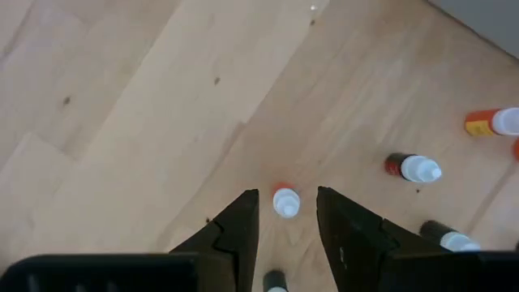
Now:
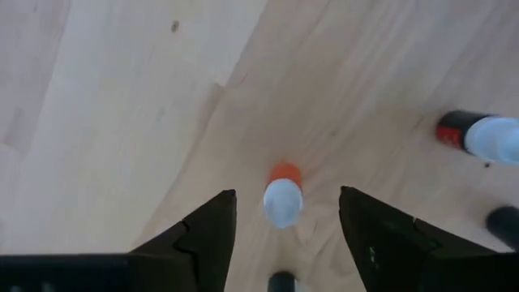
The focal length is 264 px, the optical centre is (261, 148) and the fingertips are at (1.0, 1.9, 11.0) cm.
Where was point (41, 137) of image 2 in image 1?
[95, 148]
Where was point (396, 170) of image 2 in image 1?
[360, 191]
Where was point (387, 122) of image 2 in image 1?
[354, 157]
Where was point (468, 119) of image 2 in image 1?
[403, 156]
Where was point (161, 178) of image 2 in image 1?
[187, 188]
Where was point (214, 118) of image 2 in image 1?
[235, 145]
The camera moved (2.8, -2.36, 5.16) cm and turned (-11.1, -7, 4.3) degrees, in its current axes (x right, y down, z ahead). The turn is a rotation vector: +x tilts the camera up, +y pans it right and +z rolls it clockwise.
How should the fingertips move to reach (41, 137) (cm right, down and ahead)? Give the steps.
Match in image 1: (95, 148)
Lens distortion: small
With the camera's turn undone = (95, 148) rotated by (11.1, 7, -4.3) degrees = (134, 109)
Shift in x = 134 - 41 = 93 px
Pixels from centre = 134 - 261 = -127 px
Depth = (focal length * move right - pixels from centre * move ahead) / shift = (264 * 2.8 - (-127) * 5.16) / 93 = (739.2 - (-655.32)) / 93 = 1394.52 / 93 = 15.0 cm
Right of the camera: about -12.7 cm
Down from the camera: about -0.6 cm
From the fingertips = (right, down, depth) - fingertips = (-12.7, -0.6, 15.0) - (1.0, 1.9, 11.0) = (-13.7, -2.5, 4.0) cm
If I closed now, would that point be between the fingertips? no
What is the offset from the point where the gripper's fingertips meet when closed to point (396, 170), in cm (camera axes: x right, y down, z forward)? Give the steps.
Match in image 1: (360, 191)
Lens distortion: small
With the camera's turn undone = (360, 191) rotated by (11.1, 7, -4.3) degrees = (399, 131)
Shift in y = 131 - 170 = -39 px
Pixels from centre = 131 - 148 = -17 px
Depth = (focal length * move down - pixels from centre * move ahead) / shift = (264 * (-2.36) - (-17) * 5.16) / (-39) = (-623.04 - (-87.72)) / (-39) = -535.32 / (-39) = 13.7 cm
Right of the camera = (x - centre x) * depth / focal length = (396 - 261) * 13.7 / 264 = 7.0 cm
Down from the camera = (y - centre y) * depth / focal length = (170 - 148) * 13.7 / 264 = 1.1 cm
From the fingertips = (right, down, depth) - fingertips = (7.0, 1.1, 13.7) - (1.0, 1.9, 11.0) = (6.0, -0.8, 2.7) cm
If I closed now, would that point be between the fingertips? no
